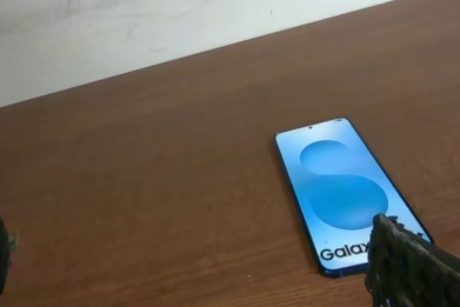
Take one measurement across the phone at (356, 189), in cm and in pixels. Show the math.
Physical span ≈ 7.4 cm
Endpoints: (300, 209), (388, 179)
Span in pixels = √((388 - 300)² + (209 - 179)²) = 93 px
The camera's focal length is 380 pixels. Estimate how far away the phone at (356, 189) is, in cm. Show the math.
Distance = focal length · physical span / span in pixels = 380 · 7.4 / 93 = 30.2 cm
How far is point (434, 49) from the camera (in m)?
0.454
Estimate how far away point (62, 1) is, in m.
0.578
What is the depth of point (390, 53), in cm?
47.3
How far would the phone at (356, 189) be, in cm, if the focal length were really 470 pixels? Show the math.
Distance = focal length · physical span / span in pixels = 470 · 7.4 / 93 = 37.4 cm
